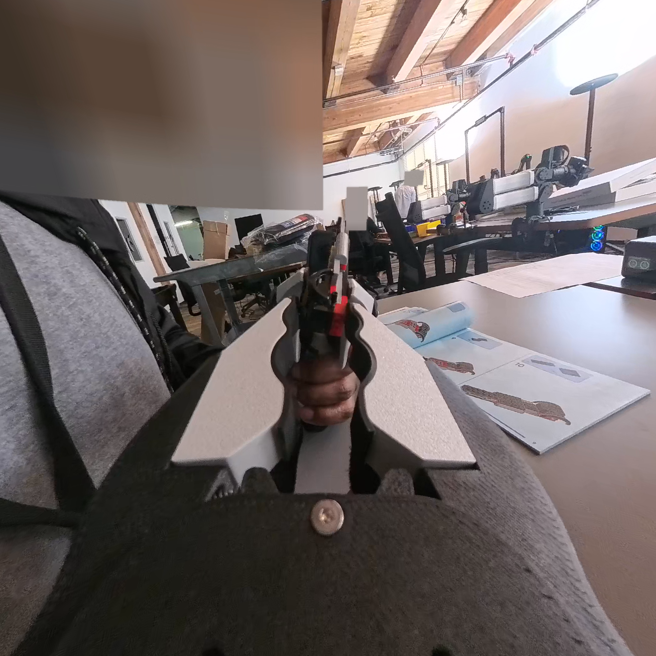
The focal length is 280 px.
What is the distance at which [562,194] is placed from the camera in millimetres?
1377

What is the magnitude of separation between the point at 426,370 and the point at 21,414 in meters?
0.19

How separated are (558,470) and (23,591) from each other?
0.967 ft

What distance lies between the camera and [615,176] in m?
1.20

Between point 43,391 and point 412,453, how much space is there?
0.18 meters

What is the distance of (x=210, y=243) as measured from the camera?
2.51 metres

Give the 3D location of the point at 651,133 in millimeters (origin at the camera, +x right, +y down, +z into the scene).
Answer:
(3461, -2088, 2949)

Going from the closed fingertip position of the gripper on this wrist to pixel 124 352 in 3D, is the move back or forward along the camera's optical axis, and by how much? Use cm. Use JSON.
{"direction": "forward", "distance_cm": 5.4}

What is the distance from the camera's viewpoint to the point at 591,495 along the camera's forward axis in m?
0.17

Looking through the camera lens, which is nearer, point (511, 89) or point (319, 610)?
point (319, 610)

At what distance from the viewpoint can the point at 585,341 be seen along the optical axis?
31.7 centimetres

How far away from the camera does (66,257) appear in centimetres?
19.7

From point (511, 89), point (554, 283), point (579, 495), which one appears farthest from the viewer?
point (511, 89)

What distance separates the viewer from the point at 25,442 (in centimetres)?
13.1

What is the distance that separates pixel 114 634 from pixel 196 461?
28 millimetres

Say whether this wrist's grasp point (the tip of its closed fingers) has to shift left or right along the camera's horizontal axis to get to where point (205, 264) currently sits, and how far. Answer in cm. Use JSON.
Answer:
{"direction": "left", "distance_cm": 81.9}

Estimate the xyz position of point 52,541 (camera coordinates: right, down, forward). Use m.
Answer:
(-0.131, 0.102, 0.131)

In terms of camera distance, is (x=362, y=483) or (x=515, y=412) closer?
(x=362, y=483)

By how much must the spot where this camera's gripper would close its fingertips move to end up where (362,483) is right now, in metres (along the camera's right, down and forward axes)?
(0.028, 0.132, 0.056)

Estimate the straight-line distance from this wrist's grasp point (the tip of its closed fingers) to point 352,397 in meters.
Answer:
0.13

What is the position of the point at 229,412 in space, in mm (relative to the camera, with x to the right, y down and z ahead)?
(-26, 23, 74)

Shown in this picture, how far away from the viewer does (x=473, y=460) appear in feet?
0.21

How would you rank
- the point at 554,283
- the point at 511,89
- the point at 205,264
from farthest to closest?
the point at 511,89 > the point at 205,264 > the point at 554,283

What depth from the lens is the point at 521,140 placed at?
14.312 feet

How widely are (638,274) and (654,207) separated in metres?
0.88

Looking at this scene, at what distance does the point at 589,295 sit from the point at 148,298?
2.026 feet

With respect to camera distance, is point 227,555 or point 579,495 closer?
point 227,555
